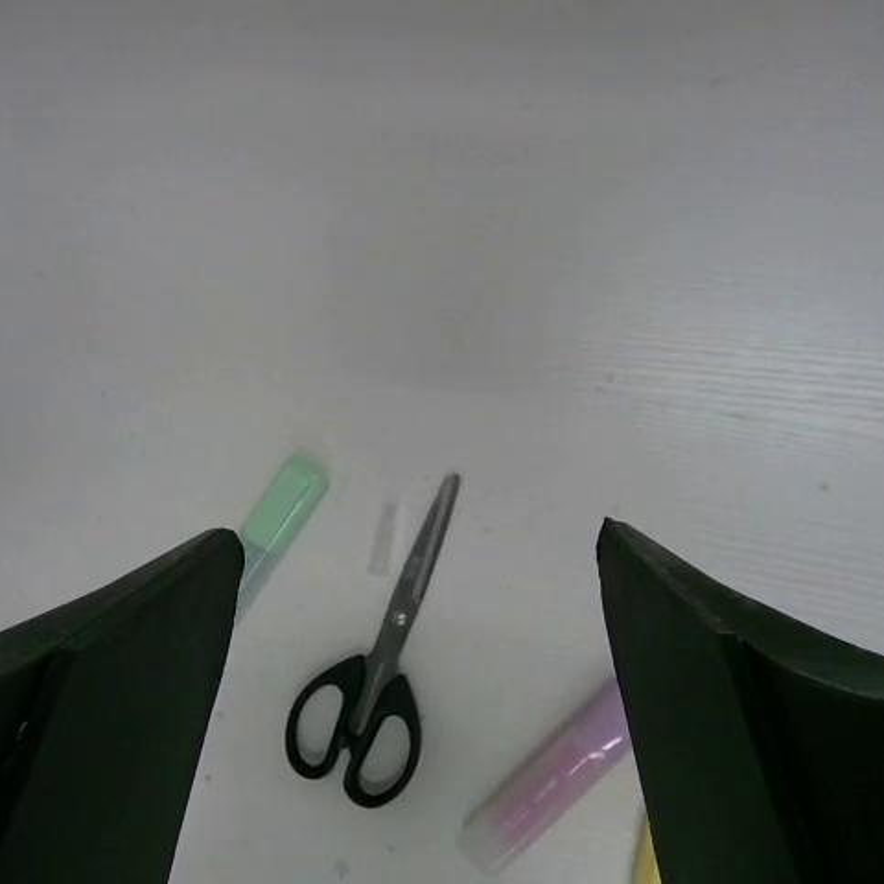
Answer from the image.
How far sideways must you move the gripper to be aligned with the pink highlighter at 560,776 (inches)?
right: 2.2 inches
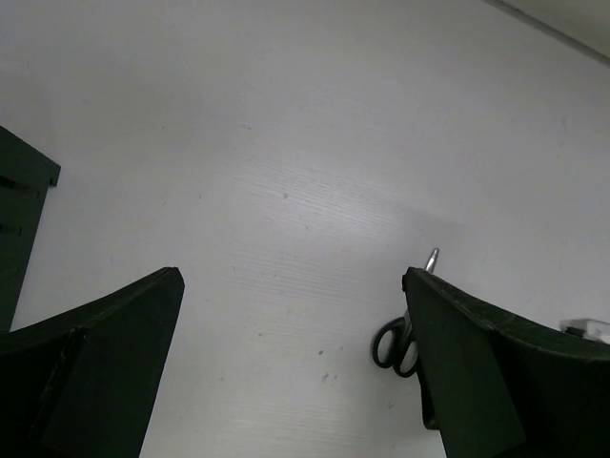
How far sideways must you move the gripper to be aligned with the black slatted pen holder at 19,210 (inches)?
left: 8.3 inches
